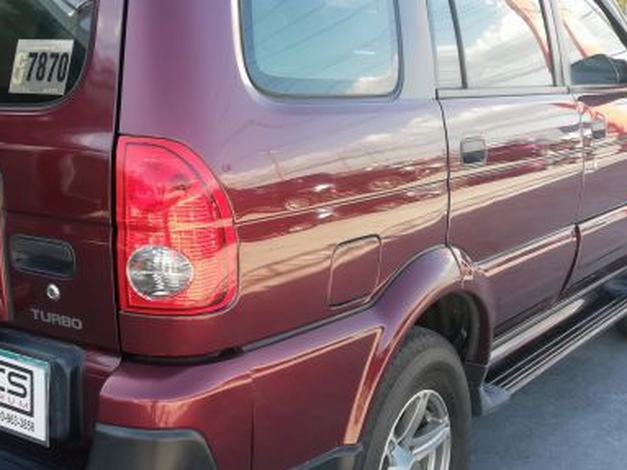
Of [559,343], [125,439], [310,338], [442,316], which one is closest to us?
[125,439]

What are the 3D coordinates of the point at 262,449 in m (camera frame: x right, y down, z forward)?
(-0.11, 0.46, 2.03)

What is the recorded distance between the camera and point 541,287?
11.4ft

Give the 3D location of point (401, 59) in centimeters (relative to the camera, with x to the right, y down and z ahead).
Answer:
(23, -46, 253)

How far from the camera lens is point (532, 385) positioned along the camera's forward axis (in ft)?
14.6

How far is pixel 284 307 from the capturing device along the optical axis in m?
2.06

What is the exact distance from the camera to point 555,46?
3548 millimetres

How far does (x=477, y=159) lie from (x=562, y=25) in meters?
1.10

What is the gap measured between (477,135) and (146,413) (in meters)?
1.42

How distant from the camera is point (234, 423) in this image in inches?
76.6

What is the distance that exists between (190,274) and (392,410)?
0.81 m

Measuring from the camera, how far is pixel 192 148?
1847 mm

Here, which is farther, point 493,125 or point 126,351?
point 493,125

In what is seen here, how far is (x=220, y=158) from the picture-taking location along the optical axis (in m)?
1.89

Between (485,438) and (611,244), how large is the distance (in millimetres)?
987

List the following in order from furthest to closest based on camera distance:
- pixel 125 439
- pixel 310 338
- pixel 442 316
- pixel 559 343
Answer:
1. pixel 559 343
2. pixel 442 316
3. pixel 310 338
4. pixel 125 439

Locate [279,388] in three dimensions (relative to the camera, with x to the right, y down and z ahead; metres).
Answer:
(-0.08, 0.33, 2.05)

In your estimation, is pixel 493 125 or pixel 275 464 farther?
pixel 493 125

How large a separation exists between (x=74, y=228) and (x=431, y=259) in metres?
1.04

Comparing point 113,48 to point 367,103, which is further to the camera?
point 367,103

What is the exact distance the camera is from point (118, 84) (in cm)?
185

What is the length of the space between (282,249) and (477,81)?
1.14 metres

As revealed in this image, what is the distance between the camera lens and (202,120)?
6.13 feet
